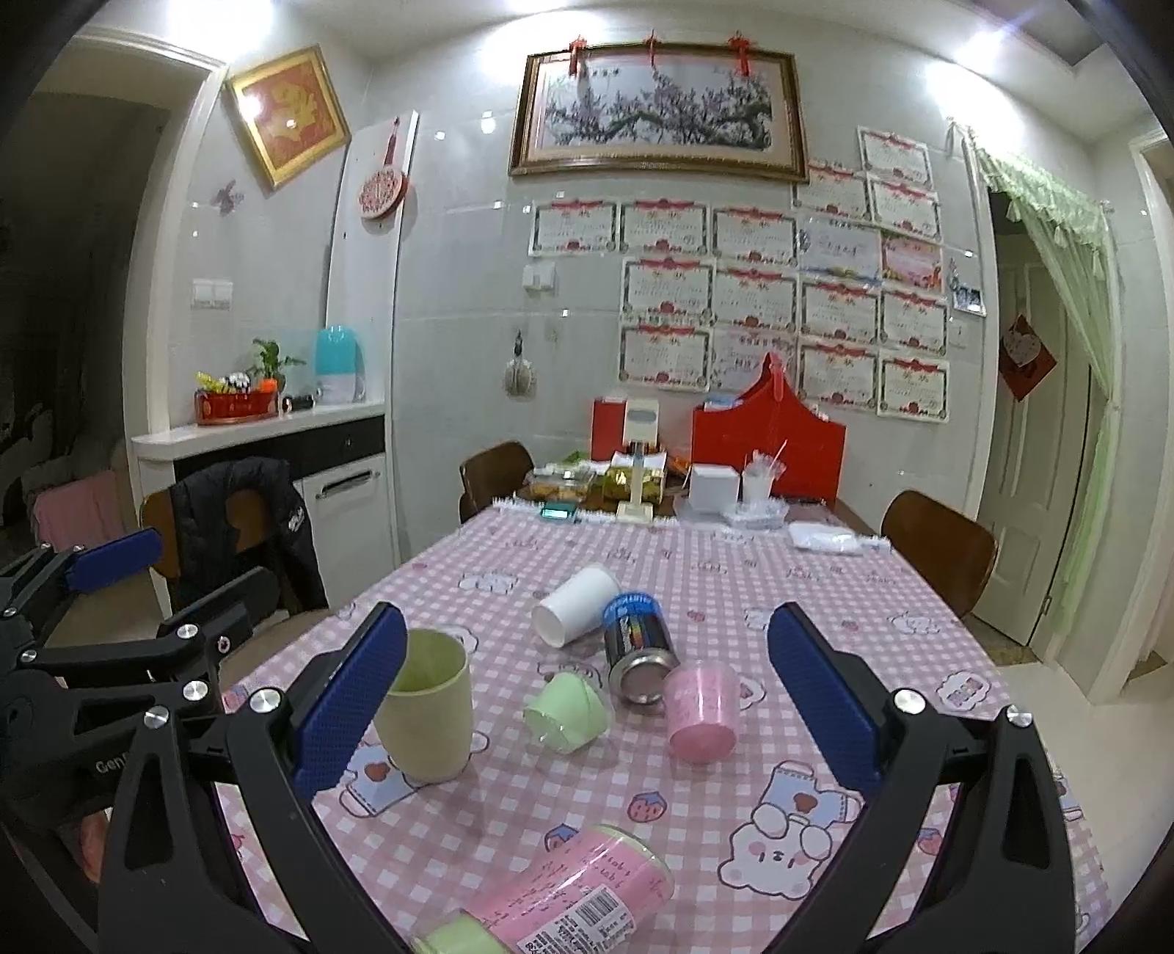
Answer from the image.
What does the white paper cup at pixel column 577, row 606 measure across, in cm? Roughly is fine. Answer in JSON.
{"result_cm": 6}
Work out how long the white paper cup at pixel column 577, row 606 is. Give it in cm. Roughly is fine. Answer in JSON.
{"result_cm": 11}
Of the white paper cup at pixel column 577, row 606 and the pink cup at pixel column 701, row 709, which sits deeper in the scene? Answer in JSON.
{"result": "white paper cup"}
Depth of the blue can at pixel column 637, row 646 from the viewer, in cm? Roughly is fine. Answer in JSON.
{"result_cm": 38}
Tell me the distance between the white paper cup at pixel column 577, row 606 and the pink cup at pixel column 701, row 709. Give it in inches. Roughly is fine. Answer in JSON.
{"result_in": 8}
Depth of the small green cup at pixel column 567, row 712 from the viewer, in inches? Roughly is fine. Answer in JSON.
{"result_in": 12}
